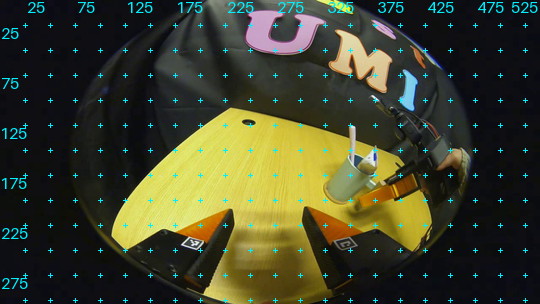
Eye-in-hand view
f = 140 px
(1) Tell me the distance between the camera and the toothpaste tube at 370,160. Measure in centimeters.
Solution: About 20.2 cm
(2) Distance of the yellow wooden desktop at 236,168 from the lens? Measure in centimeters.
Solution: About 31.6 cm
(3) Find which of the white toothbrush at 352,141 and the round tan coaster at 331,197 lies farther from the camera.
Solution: The round tan coaster
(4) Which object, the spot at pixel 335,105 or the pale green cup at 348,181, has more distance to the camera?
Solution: The spot at pixel 335,105
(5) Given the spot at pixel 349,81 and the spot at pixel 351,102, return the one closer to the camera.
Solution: The spot at pixel 349,81
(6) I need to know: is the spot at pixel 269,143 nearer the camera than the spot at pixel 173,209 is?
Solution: No
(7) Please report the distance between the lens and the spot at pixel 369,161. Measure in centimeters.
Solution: About 20.2 cm
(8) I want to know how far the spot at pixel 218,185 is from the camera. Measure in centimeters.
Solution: About 26.3 cm
